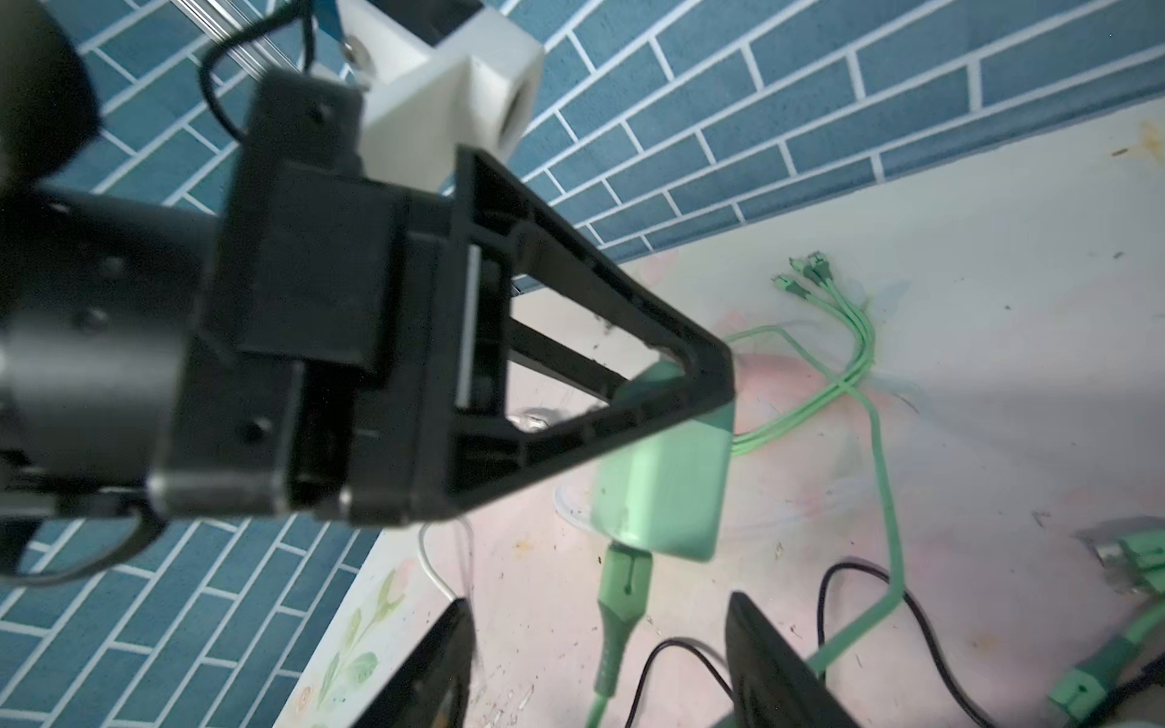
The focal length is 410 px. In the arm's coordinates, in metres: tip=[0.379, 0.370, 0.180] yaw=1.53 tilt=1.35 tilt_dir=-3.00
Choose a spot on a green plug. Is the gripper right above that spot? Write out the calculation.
Green plug: at (612, 587)
Spot straight below the gripper: (588, 615)
Offset right in the image ≈ -0.009 m (measured in the arm's xy plane; from this camera angle, the point appears right of the landing spot)
Offset up in the image ≈ 0.015 m
Image right, in the arm's axes = (cos(yaw), sin(yaw)) = (cos(1.53), sin(1.53)) = (0.041, 0.999)
Image up, in the arm's axes = (-sin(yaw), cos(yaw)) = (-0.999, 0.041)
Move = offset right × image right + offset up × image up = -0.009 × (0.041, 0.999) + 0.015 × (-0.999, 0.041) = (-0.015, -0.008) m
New position = tip + move = (0.379, 0.370) + (-0.015, -0.008) = (0.364, 0.362) m
Length of the move = √((-0.015)² + (-0.008)²) = 0.017 m
Lined up (within 0.02 m)? 0.017 < 0.02, so yes
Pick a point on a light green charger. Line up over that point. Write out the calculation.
Light green charger: at (657, 498)
Spot straight below the gripper: (588, 615)
Offset right in the image ≈ 0.019 m
Offset up in the image ≈ 0.023 m
Image right, in the arm's axes = (cos(yaw), sin(yaw)) = (cos(1.53), sin(1.53)) = (0.041, 0.999)
Image up, in the arm's axes = (-sin(yaw), cos(yaw)) = (-0.999, 0.041)
Move = offset right × image right + offset up × image up = 0.019 × (0.041, 0.999) + 0.023 × (-0.999, 0.041) = (-0.022, 0.020) m
New position = tip + move = (0.379, 0.370) + (-0.022, 0.020) = (0.357, 0.390) m
Length of the move = √((-0.022)² + 0.020²) = 0.030 m
Lined up before moving (within 0.02 m)? 0.030 ≥ 0.02, so no
